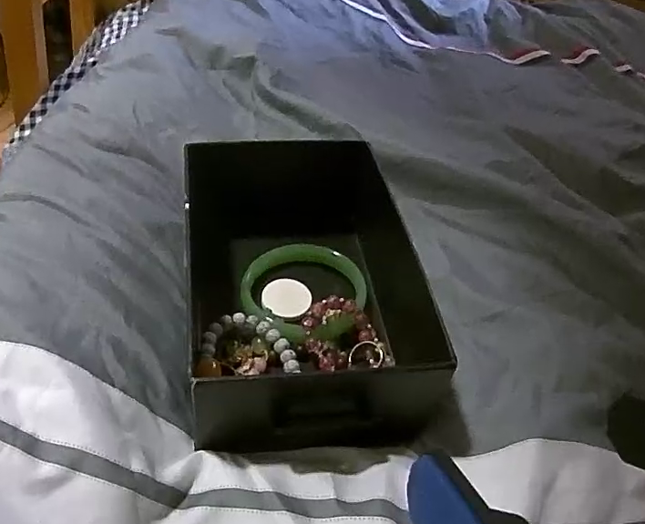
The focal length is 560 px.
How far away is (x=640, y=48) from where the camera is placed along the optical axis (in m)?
0.629

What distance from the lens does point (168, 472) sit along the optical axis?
23.4 cm

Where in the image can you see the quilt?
(608,212)

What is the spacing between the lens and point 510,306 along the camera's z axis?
34.0 cm

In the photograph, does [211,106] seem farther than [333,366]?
Yes

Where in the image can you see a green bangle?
(259,267)

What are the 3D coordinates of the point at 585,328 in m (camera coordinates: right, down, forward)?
(0.171, 0.038, 0.332)

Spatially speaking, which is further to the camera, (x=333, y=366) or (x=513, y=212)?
(x=513, y=212)

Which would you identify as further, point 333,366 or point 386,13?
point 386,13

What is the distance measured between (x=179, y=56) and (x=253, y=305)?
0.243 metres

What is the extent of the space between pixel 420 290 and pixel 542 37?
52.3cm

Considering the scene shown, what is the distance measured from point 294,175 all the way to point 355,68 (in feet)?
0.705

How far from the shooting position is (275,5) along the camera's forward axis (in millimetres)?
525

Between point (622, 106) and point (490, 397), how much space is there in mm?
413

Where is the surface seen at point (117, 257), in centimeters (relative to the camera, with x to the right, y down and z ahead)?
(-11.9, -0.4, 31.2)

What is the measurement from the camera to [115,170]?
1.186 feet

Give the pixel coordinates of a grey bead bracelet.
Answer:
(243,331)

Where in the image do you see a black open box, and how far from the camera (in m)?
(416,285), 0.288 m

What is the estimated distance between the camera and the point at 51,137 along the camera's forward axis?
0.367 m

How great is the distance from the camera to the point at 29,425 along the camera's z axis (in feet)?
0.688

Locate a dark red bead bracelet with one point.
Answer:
(343, 331)

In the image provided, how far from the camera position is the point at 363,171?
14.23 inches
